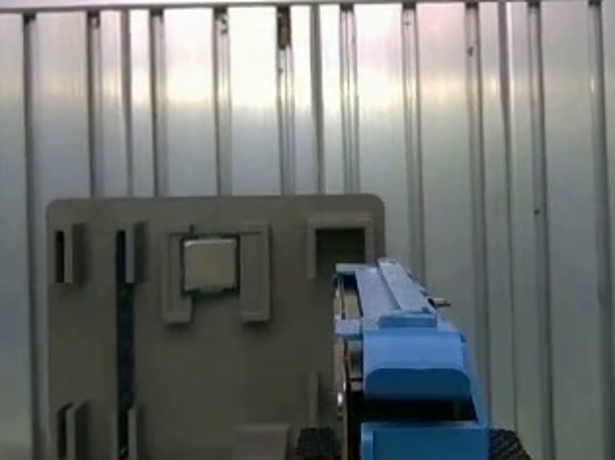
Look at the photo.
Input: What depth does the camera see the grey tray near [211, 353] at? Reply in plain English.
Output: It's about 49 cm away.
Input: How far off is point [215, 67] from whoever took this picture? Reply in plain English.
Output: Close to 49 cm.
Input: What's the camera's distance to point [276, 170]? Reply in plain English.
Output: I'd estimate 49 cm.
Input: Point [122, 26] — depth? Reply in plain English.
Output: It's about 49 cm away.
Input: please estimate depth for point [492, 115]
Reply in plain English.
Output: Maybe 48 cm.
Input: Could you estimate how far point [79, 344] is from the camera? Reply in plain English.
Output: It's roughly 49 cm from the lens.
Input: Find the depth of point [137, 86]. Reply in plain English.
Output: 49 cm from the camera.
Input: How far away from the viewer does point [28, 388] sit? Reply in plain English.
Output: Close to 50 cm.
